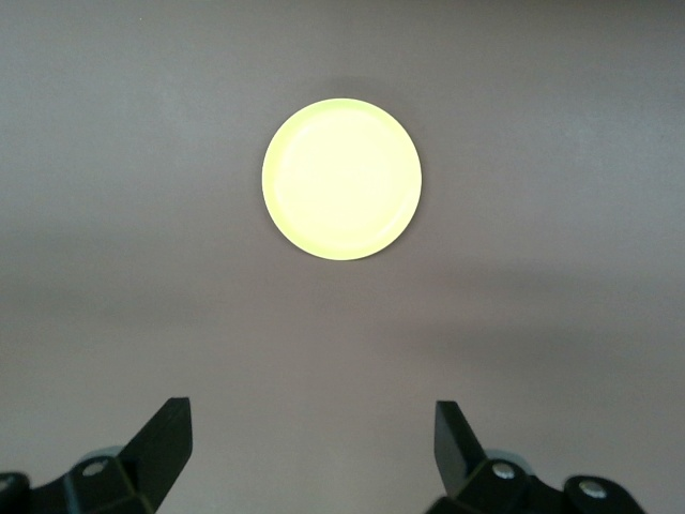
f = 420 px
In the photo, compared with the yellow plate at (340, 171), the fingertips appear lower.
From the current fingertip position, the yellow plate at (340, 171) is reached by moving 9 mm right, 124 mm up and 350 mm forward.
